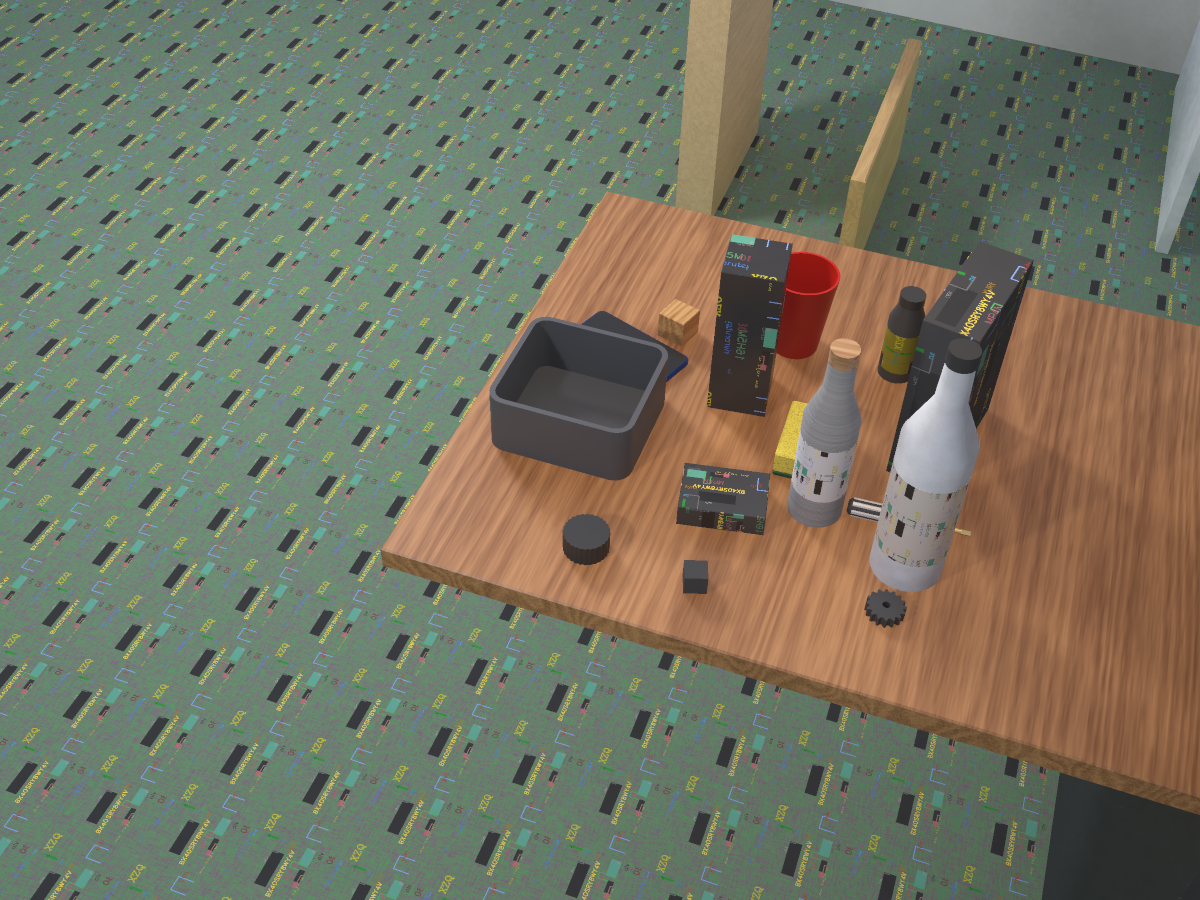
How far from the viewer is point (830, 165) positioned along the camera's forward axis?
362.5cm

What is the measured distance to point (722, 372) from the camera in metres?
1.574

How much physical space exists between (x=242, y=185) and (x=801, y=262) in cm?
222.1

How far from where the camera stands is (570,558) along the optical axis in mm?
1444

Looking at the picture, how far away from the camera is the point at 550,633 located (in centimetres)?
251.9

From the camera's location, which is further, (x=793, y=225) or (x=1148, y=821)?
(x=793, y=225)

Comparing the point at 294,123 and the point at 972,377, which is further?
the point at 294,123

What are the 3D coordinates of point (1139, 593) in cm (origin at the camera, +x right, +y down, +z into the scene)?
(56.4, 15.0, 143.2)

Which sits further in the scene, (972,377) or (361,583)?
(361,583)

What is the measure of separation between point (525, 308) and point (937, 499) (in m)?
1.955

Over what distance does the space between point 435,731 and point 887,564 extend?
1173 millimetres

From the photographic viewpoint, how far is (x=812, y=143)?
12.133ft

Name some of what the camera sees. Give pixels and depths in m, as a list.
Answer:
- bin (580, 390): 1.629 m
- cube (678, 322): 1.671 m

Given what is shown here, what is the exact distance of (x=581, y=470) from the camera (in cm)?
153.6

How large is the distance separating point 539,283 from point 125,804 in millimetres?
1531

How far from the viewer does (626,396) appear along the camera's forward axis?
162.4 cm

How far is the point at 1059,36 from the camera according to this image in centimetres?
406.5

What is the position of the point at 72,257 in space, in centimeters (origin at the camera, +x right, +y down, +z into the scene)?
(-126.1, -46.0, 327.6)
